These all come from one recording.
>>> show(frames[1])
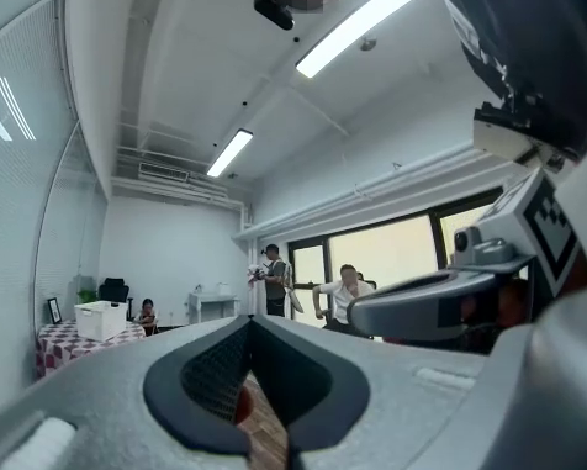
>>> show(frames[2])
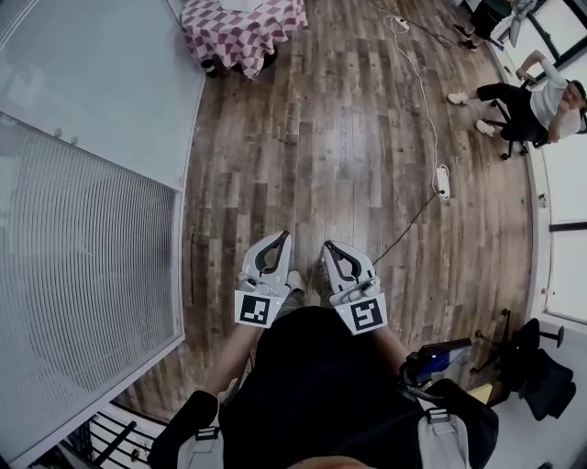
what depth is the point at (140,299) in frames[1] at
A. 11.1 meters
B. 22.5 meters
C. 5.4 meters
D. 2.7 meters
D. 2.7 meters

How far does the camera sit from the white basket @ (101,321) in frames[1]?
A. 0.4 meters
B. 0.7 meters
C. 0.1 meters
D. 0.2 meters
B. 0.7 meters

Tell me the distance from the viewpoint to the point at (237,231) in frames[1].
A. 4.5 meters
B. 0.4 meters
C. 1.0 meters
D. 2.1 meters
A. 4.5 meters

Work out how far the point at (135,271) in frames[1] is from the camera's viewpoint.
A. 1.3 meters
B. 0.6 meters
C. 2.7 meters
C. 2.7 meters

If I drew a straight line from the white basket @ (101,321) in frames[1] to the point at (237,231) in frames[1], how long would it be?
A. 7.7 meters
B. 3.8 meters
B. 3.8 meters

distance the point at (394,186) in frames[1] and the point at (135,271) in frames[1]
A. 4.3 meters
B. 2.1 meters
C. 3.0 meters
A. 4.3 meters

